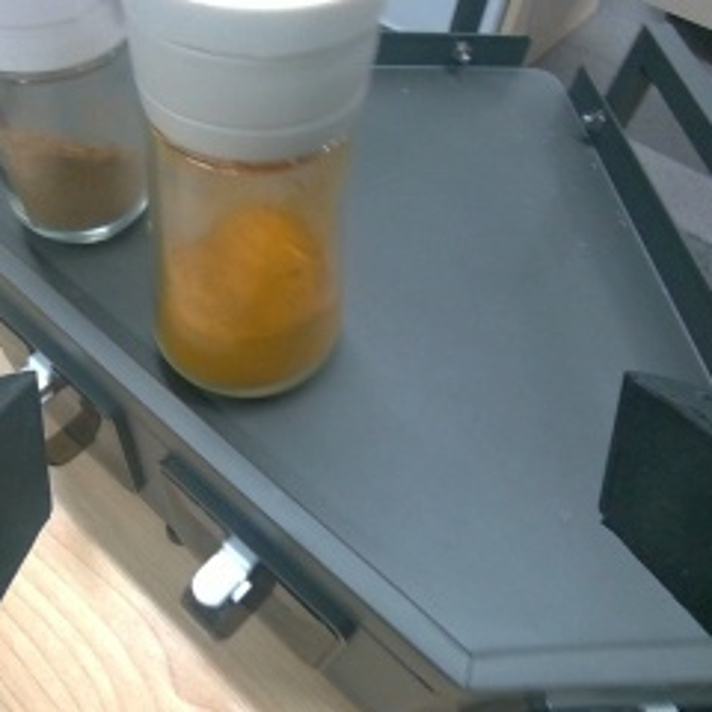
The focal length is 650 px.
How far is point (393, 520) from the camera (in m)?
0.19
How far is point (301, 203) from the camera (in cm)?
15.1
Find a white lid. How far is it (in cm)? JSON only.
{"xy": [250, 66], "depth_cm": 11.8}
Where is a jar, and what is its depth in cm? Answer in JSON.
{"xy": [40, 48], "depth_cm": 17.6}
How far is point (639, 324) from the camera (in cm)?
23.9
